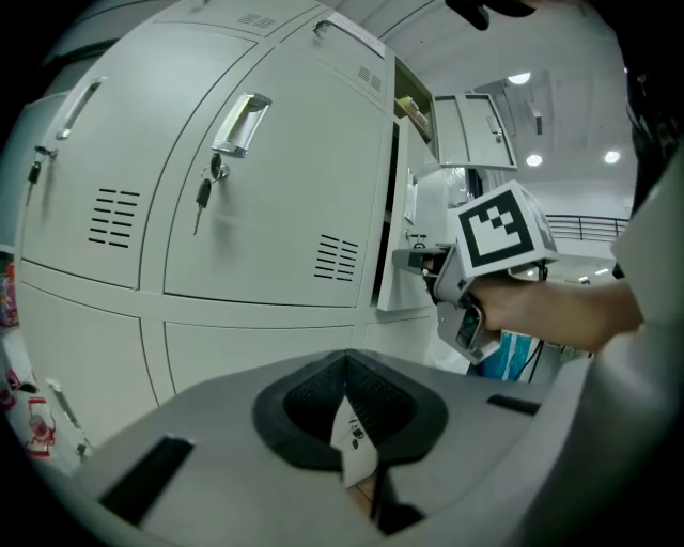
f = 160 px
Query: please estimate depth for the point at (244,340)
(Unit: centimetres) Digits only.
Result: 17.0
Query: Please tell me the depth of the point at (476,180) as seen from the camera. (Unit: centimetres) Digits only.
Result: 358.2
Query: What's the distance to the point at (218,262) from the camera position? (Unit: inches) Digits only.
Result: 5.9
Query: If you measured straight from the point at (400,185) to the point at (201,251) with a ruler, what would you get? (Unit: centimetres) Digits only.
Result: 32.7
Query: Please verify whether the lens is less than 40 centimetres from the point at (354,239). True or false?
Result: True.
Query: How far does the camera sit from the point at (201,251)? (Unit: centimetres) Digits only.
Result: 13.8
